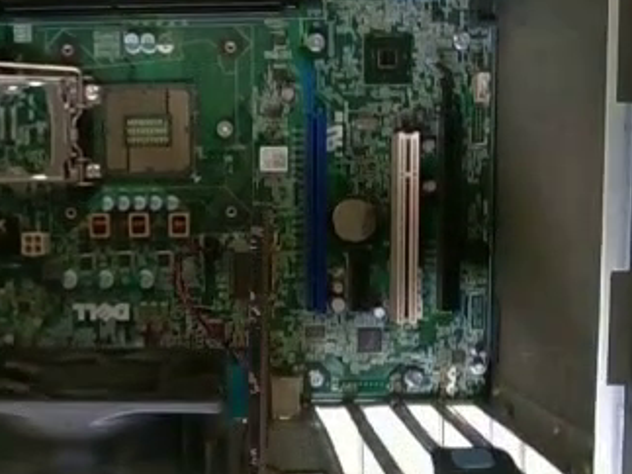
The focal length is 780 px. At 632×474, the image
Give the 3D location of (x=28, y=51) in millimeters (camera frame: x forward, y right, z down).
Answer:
(347, -132, -86)

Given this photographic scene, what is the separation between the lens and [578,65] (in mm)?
262

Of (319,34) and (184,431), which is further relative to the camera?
(319,34)

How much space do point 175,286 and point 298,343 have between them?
64 mm

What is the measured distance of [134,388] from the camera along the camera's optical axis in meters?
0.23

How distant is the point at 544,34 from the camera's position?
12.21 inches

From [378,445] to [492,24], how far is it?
0.20 m

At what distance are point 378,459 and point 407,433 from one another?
1.93 inches

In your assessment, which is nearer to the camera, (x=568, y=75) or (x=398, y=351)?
(x=568, y=75)

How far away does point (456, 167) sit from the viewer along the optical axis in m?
0.37

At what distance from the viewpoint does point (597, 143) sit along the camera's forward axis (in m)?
0.23

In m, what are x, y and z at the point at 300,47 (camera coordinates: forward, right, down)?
(0.361, -0.008, -0.086)

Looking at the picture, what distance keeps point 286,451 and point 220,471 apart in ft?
0.17

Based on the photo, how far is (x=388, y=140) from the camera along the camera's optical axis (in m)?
0.37

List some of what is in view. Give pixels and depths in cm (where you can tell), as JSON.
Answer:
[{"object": "open processor socket", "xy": [143, 132], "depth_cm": 35.3}, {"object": "ram", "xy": [255, 392]}, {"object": "board", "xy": [359, 198], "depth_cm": 36.4}]

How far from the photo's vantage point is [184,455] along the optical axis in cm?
22.0

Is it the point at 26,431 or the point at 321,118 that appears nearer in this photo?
the point at 26,431

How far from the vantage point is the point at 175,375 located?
0.26 meters
